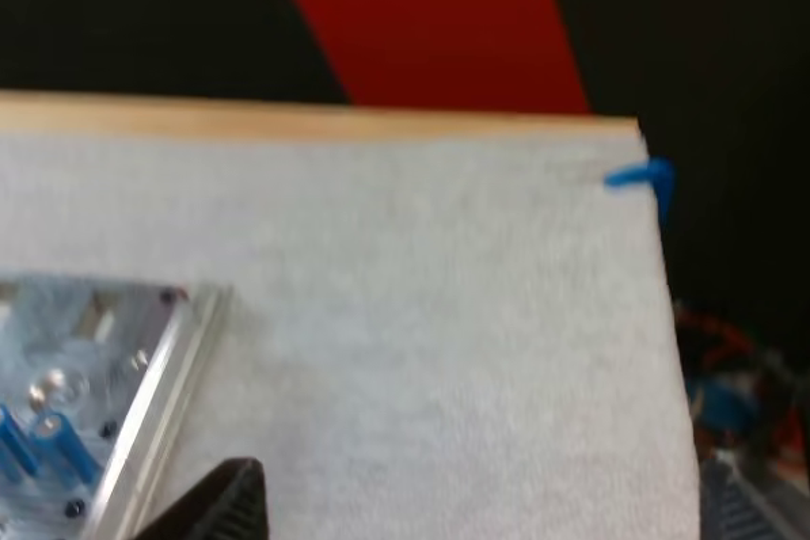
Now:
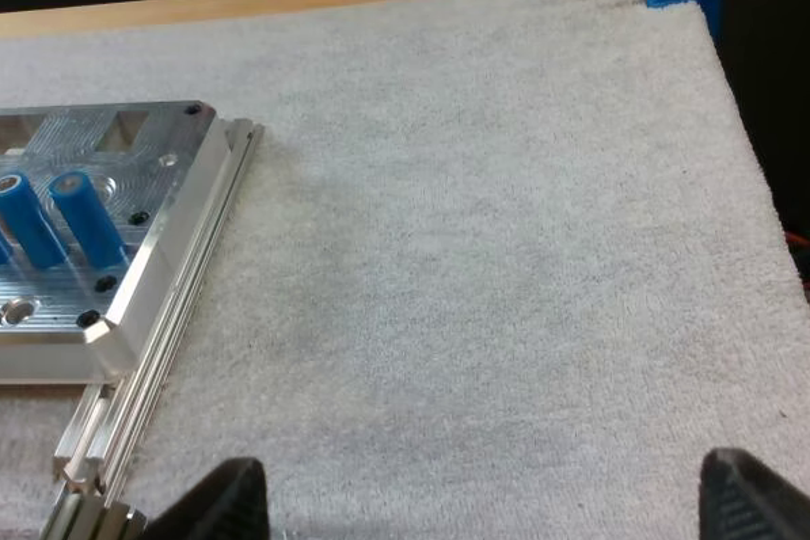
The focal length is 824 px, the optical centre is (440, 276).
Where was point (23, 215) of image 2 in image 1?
[2, 448]
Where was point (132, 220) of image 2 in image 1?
[102, 431]
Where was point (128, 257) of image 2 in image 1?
[96, 477]
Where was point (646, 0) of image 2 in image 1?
[604, 180]
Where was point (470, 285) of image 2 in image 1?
[413, 503]
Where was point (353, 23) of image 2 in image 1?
[328, 167]
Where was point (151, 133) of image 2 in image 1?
[125, 321]
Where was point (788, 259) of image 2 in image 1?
[699, 507]
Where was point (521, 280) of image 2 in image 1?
[460, 502]
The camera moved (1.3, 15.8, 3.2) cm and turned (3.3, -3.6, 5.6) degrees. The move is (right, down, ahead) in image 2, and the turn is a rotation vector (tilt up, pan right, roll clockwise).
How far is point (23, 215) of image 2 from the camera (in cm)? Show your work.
Match in image 1: (2, 448)
Lens distortion: small
With the camera's turn undone = (2, 448) rotated by (-3.3, 3.6, -5.6) degrees = (81, 531)
Parallax in y = 531 - 215 = 316 px
Pixels from centre = 531 - 276 = 255 px
Depth = (focal length * move down - pixels from centre * move ahead) / parallax = (824 * 15.8 - 255 * 3.2) / 316 = (13019.2 - 816) / 316 = 12203.2 / 316 = 38.6 cm
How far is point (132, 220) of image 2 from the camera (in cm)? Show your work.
Match in image 1: (102, 431)
Lens distortion: small
With the camera's turn undone = (102, 431) rotated by (-3.3, 3.6, -5.6) degrees = (176, 506)
Parallax in y = 506 - 220 = 286 px
Pixels from centre = 506 - 276 = 230 px
Depth = (focal length * move down - pixels from centre * move ahead) / parallax = (824 * 15.8 - 230 * 3.2) / 286 = (13019.2 - 736) / 286 = 12283.2 / 286 = 42.9 cm
